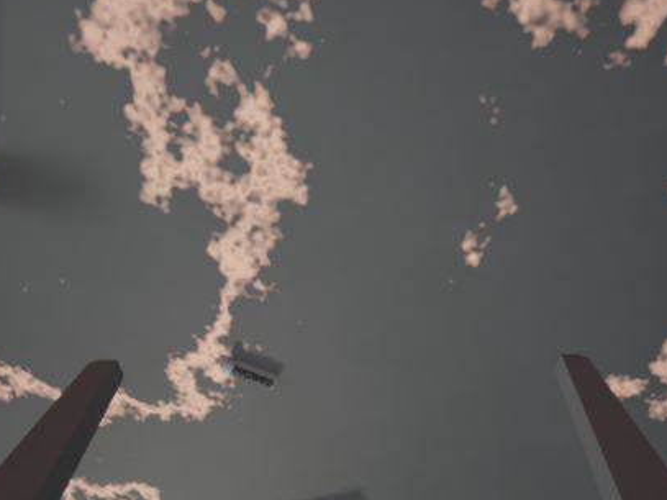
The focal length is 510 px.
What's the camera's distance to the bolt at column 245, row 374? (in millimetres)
It's 251 millimetres away.
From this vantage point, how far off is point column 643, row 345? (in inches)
I'd estimate 8.5 inches.
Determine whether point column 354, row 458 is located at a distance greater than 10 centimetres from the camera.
yes
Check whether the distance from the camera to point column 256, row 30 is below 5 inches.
no
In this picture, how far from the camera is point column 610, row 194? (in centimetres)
Depth: 19.1 centimetres.
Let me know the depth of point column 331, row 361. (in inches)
About 9.7 inches from the camera.
